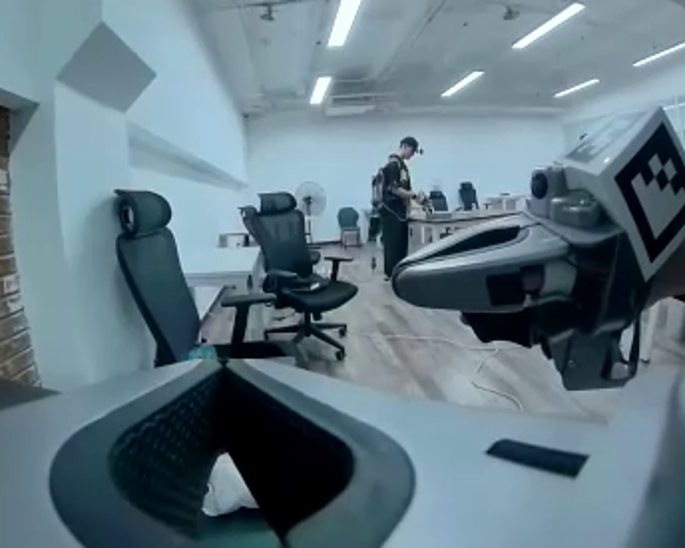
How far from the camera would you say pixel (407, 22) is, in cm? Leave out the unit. 336
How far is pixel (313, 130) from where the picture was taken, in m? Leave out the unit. 4.90
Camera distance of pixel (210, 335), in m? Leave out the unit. 2.41
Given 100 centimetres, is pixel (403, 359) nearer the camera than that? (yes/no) no
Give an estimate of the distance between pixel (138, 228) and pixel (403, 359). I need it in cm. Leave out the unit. 186
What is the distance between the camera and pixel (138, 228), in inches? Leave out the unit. 31
